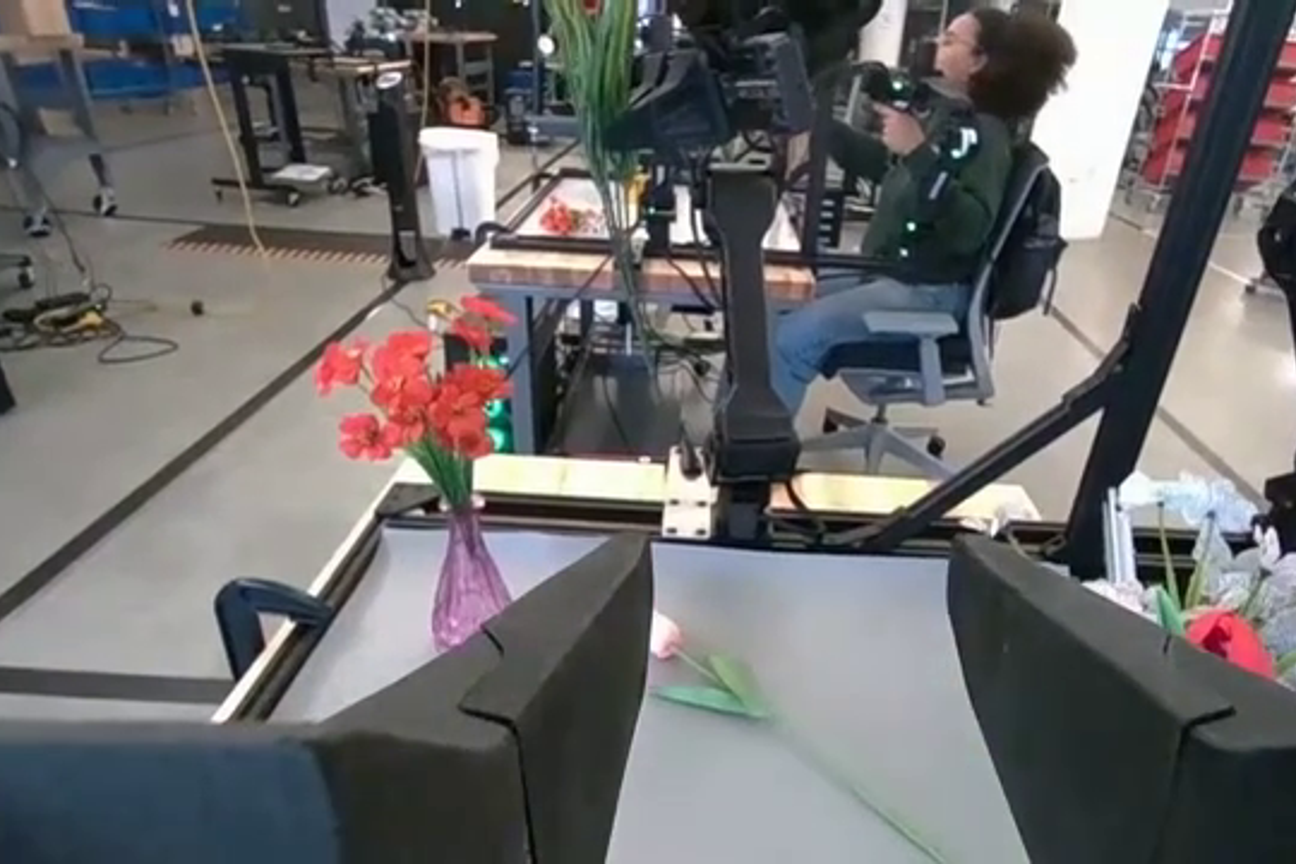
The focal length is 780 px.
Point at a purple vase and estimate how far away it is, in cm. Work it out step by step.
Position in the image: (471, 589)
Edge pixels: (440, 578), (500, 578)
Span in the image = 500 − 440 = 60 px
Real span ≈ 4.7 cm
Depth = focal length × real span / span in the image = 780 × 4.7 / 60 = 61.1 cm
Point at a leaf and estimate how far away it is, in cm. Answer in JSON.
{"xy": [716, 699], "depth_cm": 62.2}
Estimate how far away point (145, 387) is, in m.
2.850
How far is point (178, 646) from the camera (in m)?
1.766
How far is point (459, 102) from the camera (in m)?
4.981
